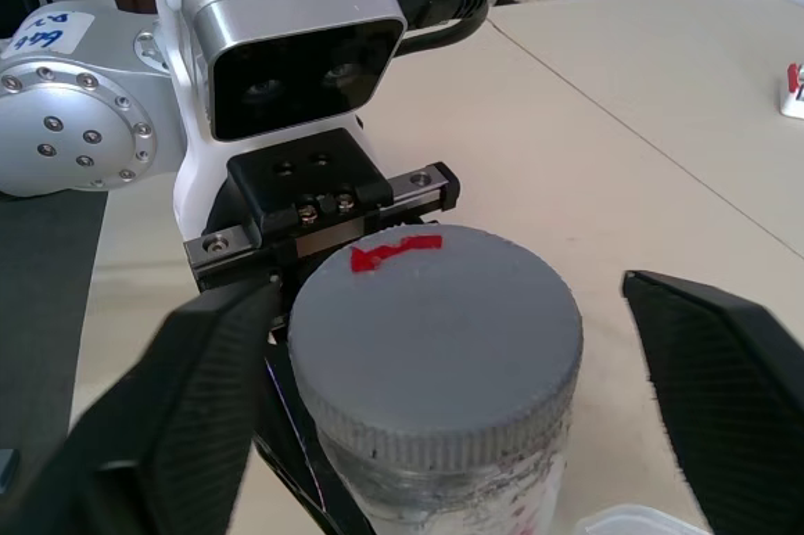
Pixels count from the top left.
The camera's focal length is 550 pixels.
The camera depth at the ribbed grey lid is eight centimetres.
For the ribbed grey lid, the width is five centimetres.
